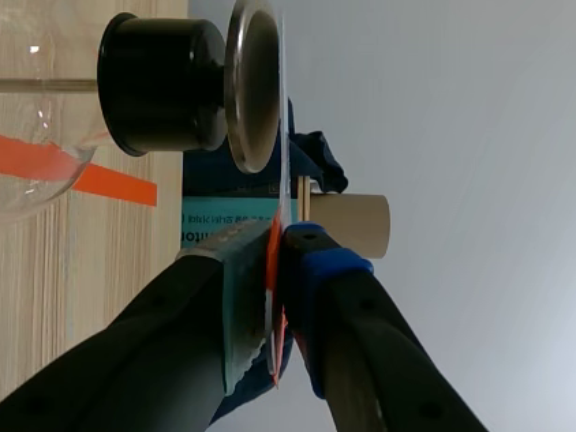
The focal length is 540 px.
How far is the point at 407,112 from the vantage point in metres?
1.089

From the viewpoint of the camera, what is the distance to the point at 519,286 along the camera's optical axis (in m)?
1.311

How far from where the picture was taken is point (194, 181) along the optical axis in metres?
0.584

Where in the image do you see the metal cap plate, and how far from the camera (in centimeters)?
(250, 83), 13.8 centimeters

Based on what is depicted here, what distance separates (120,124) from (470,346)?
151.1 centimetres

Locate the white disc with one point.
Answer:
(283, 109)

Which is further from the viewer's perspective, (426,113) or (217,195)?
(426,113)

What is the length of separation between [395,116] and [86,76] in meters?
1.001

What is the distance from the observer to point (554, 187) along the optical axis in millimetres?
1130

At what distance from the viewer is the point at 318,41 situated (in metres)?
1.039

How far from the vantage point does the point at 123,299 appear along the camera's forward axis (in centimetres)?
41.0

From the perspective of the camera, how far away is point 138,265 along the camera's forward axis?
434 mm

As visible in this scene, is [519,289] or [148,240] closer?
[148,240]

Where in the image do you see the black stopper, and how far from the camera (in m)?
(164, 83), 0.140 m

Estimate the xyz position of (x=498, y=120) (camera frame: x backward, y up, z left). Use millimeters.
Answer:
(-1068, 196, -432)

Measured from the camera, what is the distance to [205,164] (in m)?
0.575

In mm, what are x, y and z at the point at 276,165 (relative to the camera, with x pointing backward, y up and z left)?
(-586, 55, 12)

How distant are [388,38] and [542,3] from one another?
0.933 feet

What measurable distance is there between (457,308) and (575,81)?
65.3cm

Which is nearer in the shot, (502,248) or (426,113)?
(426,113)
